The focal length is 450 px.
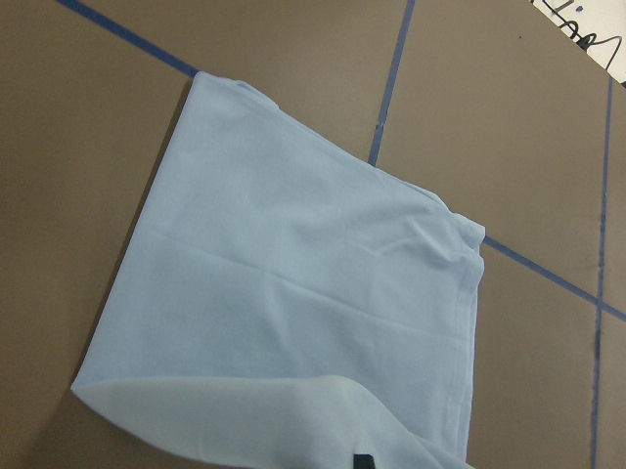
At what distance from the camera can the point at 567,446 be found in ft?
1.753

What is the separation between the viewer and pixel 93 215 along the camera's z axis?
0.336 meters

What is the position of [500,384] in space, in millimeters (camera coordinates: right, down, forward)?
(206, 163, 502)

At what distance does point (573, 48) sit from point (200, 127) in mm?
639

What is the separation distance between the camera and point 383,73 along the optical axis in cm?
50.5

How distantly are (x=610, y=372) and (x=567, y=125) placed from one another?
351 millimetres

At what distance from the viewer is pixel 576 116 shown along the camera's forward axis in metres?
0.682

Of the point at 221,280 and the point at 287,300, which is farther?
the point at 287,300

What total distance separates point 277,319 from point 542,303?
35.9 cm

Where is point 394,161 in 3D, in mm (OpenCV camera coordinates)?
(87, -81, 488)

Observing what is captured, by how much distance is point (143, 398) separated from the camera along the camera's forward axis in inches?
11.72

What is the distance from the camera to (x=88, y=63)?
1.159 feet

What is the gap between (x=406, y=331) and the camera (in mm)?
451

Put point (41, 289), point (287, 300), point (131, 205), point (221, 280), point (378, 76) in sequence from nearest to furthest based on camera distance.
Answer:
point (41, 289) < point (131, 205) < point (221, 280) < point (287, 300) < point (378, 76)

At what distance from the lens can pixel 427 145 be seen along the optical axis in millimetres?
517

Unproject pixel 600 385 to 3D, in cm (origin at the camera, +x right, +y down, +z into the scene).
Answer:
(37.1, 19.2, 58.6)

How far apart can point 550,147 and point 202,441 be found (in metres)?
0.589

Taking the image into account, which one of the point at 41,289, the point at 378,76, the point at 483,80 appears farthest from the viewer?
the point at 483,80

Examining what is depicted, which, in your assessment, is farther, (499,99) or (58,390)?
(499,99)

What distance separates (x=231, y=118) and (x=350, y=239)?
0.157 meters

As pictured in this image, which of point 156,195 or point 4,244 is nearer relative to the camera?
point 4,244

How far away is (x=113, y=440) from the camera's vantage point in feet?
1.038

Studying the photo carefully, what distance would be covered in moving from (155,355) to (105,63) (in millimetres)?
232
